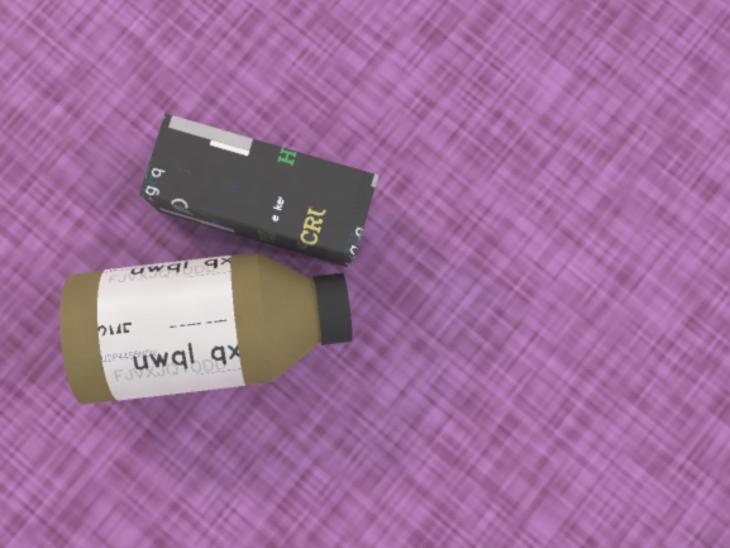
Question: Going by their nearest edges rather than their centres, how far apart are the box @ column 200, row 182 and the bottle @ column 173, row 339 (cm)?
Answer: 0.5

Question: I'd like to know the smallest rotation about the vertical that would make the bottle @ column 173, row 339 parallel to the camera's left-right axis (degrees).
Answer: 7

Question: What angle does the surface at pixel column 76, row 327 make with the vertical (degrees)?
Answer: 82

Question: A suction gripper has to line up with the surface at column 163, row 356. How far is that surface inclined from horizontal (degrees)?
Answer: 24

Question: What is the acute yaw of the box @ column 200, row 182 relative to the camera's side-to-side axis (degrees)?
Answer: 16

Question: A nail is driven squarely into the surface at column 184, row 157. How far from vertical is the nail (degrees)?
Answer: 0

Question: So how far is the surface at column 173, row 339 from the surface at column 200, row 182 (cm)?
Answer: 6.5

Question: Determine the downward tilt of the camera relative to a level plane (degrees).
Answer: 83

